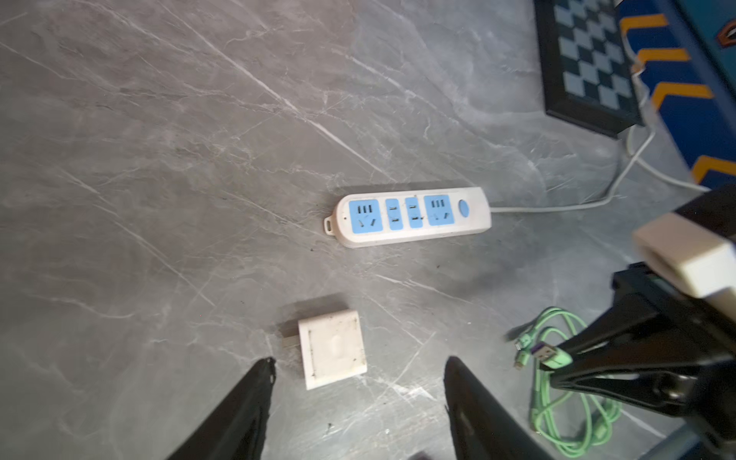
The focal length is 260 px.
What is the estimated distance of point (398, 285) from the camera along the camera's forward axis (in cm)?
29.4

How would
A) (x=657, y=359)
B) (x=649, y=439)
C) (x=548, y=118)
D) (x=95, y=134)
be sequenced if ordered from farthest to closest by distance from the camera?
(x=548, y=118) > (x=649, y=439) > (x=95, y=134) > (x=657, y=359)

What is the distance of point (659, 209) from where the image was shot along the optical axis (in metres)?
0.44

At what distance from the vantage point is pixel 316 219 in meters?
0.29

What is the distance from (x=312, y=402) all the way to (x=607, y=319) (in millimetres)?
250

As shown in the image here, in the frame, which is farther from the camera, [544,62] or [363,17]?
[544,62]

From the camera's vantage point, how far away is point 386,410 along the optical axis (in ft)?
0.85

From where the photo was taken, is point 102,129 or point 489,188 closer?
point 102,129

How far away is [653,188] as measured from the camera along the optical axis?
45.2 cm

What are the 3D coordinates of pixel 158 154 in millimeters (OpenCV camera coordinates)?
(-208, -69, 266)

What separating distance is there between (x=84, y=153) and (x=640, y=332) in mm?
489

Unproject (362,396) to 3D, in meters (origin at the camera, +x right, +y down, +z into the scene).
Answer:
(0.002, 0.159, 0.256)

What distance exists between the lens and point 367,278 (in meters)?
0.29

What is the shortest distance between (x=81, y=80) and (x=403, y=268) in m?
0.39

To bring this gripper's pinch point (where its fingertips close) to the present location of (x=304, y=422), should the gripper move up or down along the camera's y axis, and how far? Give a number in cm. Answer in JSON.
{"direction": "down", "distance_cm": 12.0}

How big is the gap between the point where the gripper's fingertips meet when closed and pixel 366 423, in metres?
0.20

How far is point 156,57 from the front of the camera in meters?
0.29

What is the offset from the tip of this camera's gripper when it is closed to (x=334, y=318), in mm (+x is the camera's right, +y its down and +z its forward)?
(-24, 30, 143)

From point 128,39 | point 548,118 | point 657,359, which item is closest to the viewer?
point 657,359

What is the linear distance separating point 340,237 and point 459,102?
27.8 centimetres

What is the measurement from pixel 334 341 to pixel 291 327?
0.167 ft

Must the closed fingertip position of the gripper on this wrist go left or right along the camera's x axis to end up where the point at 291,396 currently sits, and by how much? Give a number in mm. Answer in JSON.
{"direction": "left", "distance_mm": 64}

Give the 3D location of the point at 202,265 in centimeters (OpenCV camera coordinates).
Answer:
(-15.3, 3.6, 25.0)

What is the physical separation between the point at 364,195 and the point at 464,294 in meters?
0.17

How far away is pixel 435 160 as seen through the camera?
352 millimetres

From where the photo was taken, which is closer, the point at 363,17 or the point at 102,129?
the point at 102,129

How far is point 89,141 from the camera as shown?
253mm
